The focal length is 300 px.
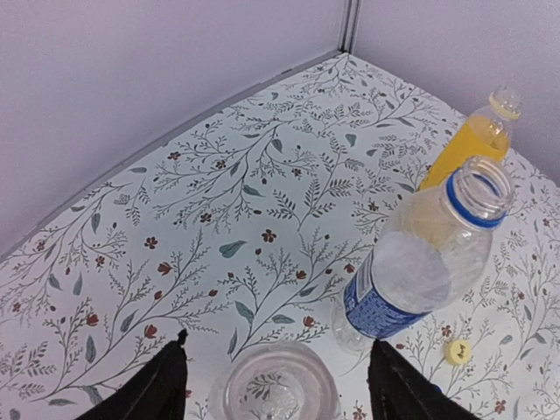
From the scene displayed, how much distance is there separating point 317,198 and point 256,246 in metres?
0.10

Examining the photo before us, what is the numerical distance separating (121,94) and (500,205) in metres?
0.44

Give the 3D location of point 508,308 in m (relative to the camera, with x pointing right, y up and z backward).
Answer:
(0.299, -0.132, -0.290)

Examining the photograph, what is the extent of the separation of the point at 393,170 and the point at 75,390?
498mm

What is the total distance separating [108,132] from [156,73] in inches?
4.37

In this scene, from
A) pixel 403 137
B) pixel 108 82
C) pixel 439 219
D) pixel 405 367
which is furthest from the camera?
pixel 403 137

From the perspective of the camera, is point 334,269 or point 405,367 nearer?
point 405,367

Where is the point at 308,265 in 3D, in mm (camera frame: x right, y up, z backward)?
(35, -66, -327)

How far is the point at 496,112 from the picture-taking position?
0.19m

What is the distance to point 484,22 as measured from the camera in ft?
1.39

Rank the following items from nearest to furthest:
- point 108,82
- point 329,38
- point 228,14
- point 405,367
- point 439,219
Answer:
1. point 405,367
2. point 439,219
3. point 108,82
4. point 228,14
5. point 329,38

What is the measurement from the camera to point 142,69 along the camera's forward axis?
1.190 feet

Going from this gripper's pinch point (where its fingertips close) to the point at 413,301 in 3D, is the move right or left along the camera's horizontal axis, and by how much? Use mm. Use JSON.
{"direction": "right", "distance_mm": 74}

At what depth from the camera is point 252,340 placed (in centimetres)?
27.6

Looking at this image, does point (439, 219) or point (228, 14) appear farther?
point (228, 14)

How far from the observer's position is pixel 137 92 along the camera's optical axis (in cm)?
38.0

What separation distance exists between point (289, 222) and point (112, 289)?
225 mm

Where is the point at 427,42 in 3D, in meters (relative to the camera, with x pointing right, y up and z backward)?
(0.339, 0.369, -0.545)

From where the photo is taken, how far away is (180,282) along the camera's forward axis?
30.9 centimetres

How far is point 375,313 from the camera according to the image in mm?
182

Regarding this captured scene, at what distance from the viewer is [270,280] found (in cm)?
31.6

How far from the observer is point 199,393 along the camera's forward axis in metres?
0.24

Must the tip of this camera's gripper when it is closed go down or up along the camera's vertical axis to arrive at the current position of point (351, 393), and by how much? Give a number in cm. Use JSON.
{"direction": "down", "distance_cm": 13.0}

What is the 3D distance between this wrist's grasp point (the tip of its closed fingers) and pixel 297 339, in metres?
0.20

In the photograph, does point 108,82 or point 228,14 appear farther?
point 228,14

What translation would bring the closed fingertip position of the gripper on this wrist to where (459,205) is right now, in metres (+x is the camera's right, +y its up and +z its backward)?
(0.074, 0.052, -0.012)

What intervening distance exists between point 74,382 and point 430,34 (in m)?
0.85
